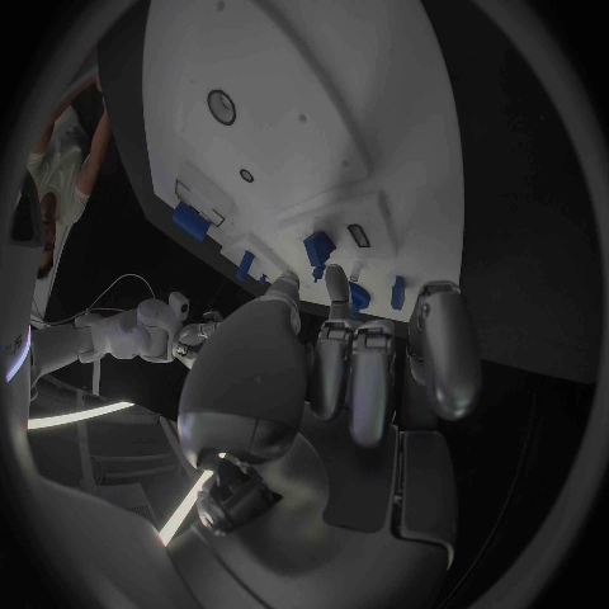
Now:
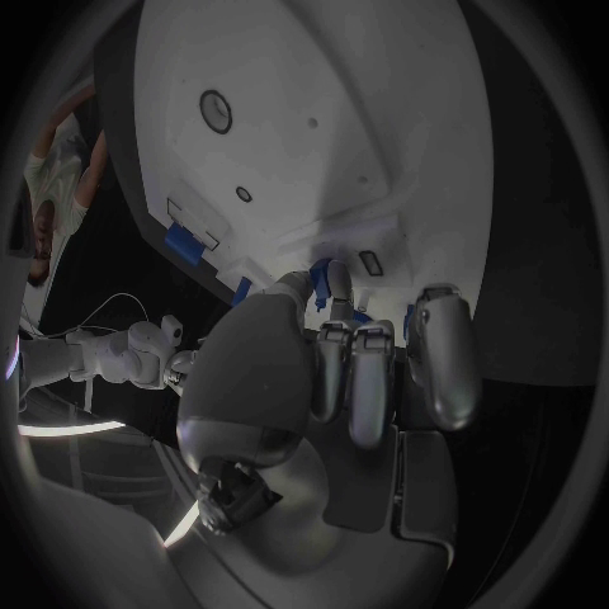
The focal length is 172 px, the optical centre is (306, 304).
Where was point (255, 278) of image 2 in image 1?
[258, 252]
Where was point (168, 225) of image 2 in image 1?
[174, 205]
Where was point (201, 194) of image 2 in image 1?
[207, 176]
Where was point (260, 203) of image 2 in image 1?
[262, 183]
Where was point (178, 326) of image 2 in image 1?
[184, 302]
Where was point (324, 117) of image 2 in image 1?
[311, 114]
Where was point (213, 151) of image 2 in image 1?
[220, 139]
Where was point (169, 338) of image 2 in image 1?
[176, 313]
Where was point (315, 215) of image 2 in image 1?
[308, 193]
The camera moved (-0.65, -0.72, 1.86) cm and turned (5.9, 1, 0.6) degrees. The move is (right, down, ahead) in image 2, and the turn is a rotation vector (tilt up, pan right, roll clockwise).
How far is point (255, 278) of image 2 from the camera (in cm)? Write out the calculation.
Match in image 1: (258, 252)
Lens distortion: too large to triangulate
Depth by eye ≈ 22.5 cm
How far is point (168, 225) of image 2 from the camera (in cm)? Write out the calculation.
Match in image 1: (174, 205)
Lens distortion: too large to triangulate
Depth by eye ≈ 22.9 cm
